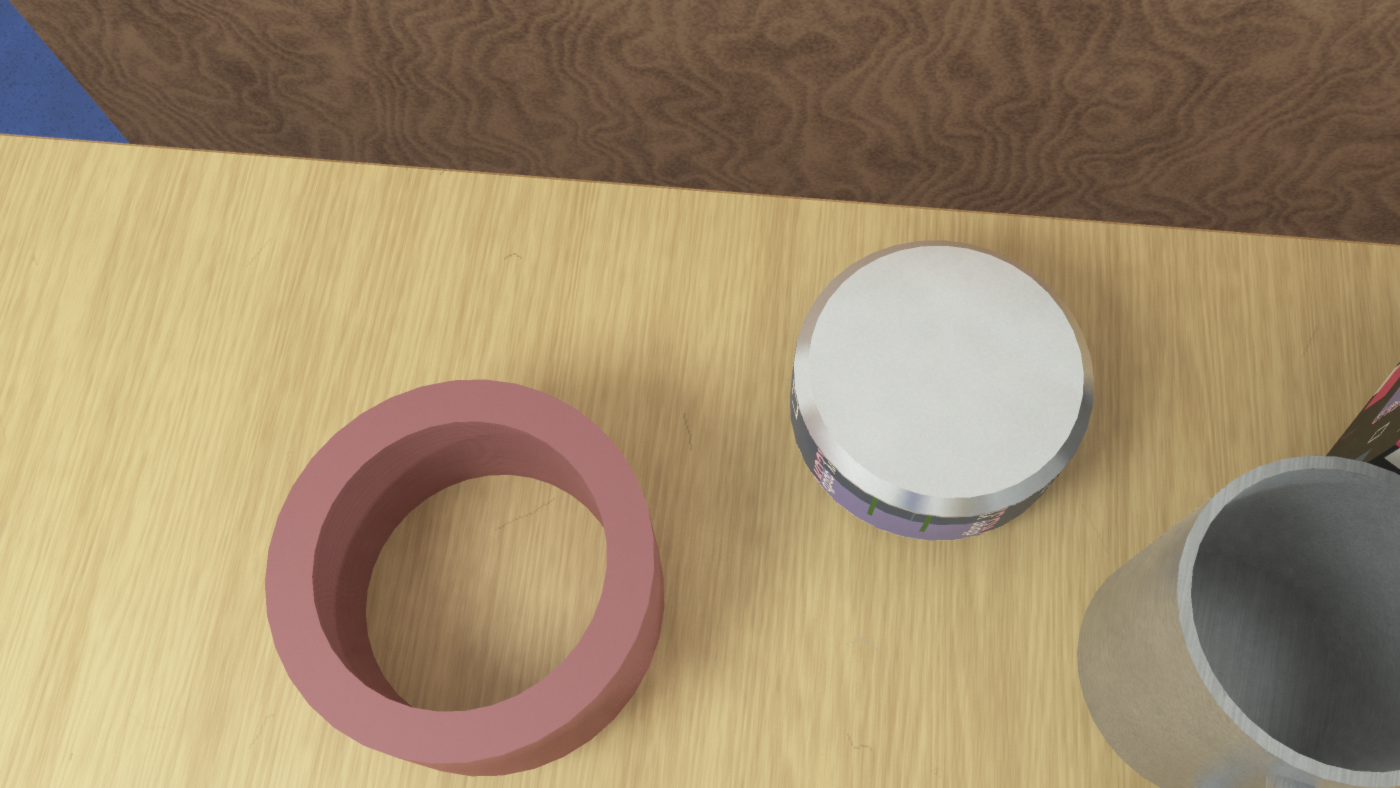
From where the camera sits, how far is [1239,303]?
0.381 meters

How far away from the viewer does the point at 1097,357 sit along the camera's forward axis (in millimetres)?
376

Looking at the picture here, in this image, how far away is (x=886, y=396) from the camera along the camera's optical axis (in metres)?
0.336

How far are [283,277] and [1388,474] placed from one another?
0.322 m

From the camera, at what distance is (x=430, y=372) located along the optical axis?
38.1cm

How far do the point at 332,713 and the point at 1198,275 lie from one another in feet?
0.953

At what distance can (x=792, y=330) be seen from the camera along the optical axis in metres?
0.382

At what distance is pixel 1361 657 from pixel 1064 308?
121mm

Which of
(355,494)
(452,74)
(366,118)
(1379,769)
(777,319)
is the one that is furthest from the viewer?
(366,118)

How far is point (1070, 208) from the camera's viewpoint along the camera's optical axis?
76.8cm

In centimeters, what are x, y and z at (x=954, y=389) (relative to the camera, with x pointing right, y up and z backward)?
(7.1, 0.1, -33.6)

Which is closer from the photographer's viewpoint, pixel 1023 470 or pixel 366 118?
pixel 1023 470

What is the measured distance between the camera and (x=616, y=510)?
31.3 cm

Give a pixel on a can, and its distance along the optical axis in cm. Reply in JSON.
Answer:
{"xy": [939, 389], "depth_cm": 33.6}

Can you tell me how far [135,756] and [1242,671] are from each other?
1.026 feet

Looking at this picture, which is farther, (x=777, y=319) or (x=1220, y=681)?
(x=777, y=319)

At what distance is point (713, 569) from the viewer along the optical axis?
1.165 ft

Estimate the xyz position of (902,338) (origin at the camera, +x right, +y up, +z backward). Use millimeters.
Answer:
(58, 16, -342)
